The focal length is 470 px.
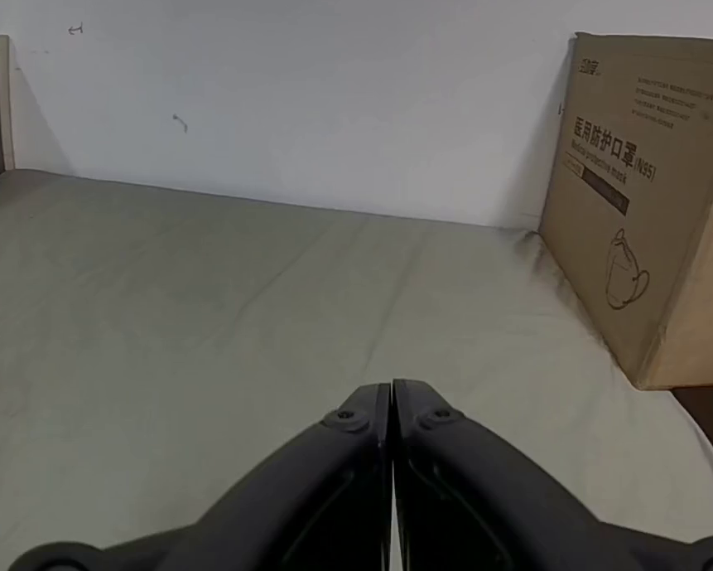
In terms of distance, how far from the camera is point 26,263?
2.390ft

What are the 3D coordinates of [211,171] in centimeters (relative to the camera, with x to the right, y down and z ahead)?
(-36.9, -27.5, 113.0)

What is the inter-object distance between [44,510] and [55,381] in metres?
0.19

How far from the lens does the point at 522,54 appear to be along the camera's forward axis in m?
0.93

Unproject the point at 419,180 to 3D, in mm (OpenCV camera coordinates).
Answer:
(151, -250, 1101)

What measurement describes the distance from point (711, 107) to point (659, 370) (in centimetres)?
37.5

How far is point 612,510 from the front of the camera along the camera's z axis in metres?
0.43

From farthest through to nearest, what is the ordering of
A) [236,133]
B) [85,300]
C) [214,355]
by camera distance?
1. [236,133]
2. [85,300]
3. [214,355]

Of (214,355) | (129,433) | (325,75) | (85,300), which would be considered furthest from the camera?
(325,75)

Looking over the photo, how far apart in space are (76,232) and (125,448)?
22.87 inches

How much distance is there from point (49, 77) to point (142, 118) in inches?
13.14

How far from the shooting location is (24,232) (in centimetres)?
82.4

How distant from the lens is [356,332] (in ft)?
2.29

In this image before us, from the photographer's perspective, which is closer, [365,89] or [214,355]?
[214,355]

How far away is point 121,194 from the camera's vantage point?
1064mm

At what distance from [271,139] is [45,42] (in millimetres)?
717

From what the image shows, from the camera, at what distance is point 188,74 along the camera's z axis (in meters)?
1.01

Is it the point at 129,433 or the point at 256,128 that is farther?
the point at 256,128

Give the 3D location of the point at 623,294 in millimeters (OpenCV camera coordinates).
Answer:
(423, 31, 679)

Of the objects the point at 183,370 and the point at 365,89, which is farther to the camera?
the point at 365,89

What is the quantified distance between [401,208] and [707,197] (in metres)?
0.75

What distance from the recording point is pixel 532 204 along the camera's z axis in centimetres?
110.9

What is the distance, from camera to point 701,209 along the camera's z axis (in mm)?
481
